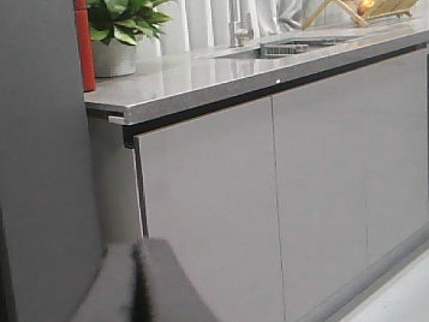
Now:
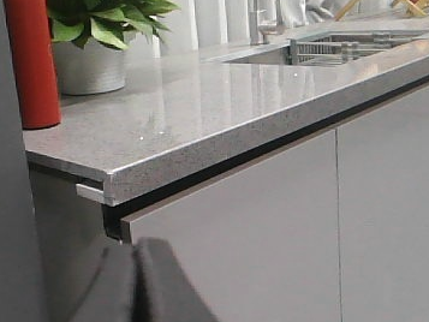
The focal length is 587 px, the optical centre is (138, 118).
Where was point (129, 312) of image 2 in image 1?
on the gripper
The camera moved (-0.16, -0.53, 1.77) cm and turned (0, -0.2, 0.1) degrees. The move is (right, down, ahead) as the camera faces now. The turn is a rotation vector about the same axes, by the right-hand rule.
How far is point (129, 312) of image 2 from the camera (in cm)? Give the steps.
Match in image 1: it moves with the camera, so can't triangulate
Depth ≈ 8.6 cm
